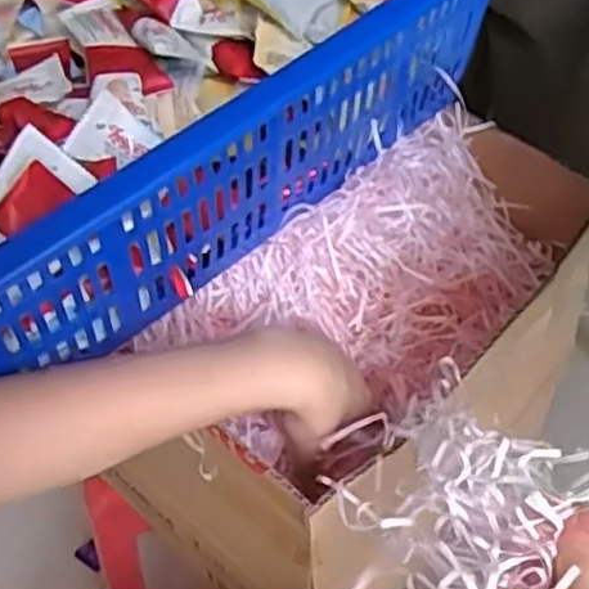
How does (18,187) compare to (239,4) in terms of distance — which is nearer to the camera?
(18,187)

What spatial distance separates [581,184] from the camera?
57.5 centimetres

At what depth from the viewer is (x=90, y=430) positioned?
15.59 inches

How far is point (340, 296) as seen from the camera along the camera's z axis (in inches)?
21.82

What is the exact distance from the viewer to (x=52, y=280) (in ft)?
1.29

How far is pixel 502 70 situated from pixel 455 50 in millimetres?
741

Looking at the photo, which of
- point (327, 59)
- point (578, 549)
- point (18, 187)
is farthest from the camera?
point (327, 59)

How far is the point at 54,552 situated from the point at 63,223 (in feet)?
2.78

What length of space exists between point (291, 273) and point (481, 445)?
0.695ft

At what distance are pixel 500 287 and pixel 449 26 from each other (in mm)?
187

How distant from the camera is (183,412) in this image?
40.6 centimetres

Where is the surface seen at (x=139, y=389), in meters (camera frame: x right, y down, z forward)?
(-0.079, 0.049, 0.404)

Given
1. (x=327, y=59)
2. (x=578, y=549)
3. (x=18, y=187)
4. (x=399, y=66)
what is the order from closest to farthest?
(x=578, y=549) → (x=18, y=187) → (x=327, y=59) → (x=399, y=66)

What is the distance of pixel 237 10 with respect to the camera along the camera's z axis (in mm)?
534

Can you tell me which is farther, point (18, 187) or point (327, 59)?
point (327, 59)

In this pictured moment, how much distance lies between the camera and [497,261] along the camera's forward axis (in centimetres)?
59.4

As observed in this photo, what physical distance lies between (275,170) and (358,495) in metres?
0.20

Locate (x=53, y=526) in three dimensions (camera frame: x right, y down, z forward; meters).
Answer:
(-0.340, 0.327, 1.091)

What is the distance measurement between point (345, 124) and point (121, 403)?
0.23m

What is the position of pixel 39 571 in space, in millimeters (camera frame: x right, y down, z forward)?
(-352, 383, 1064)

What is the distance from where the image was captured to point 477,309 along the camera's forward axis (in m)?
0.59

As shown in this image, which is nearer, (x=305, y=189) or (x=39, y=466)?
(x=39, y=466)

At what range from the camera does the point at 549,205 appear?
58.8 cm
